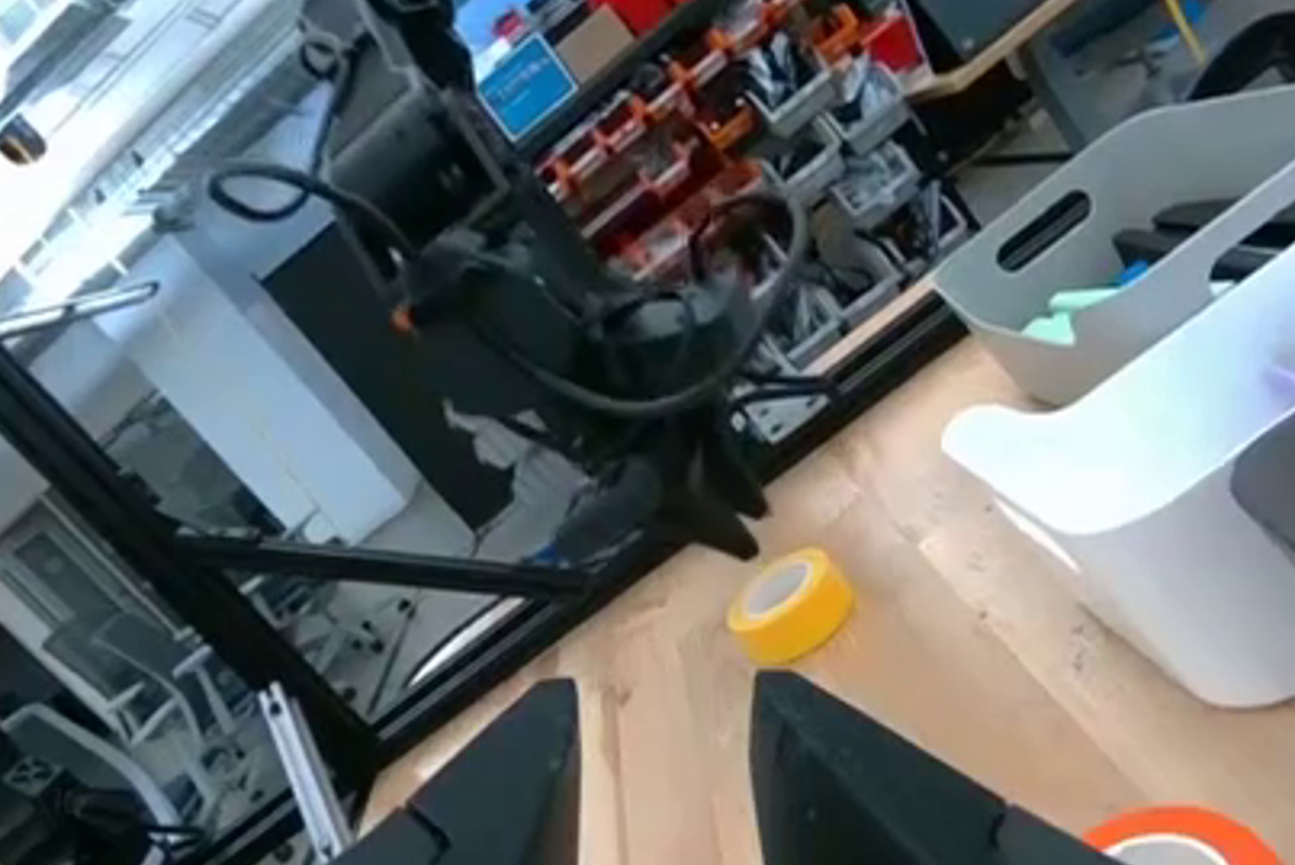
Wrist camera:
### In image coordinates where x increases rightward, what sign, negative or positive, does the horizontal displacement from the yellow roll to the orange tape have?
positive

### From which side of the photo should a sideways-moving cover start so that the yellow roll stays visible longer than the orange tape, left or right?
right

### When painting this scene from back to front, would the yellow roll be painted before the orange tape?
yes

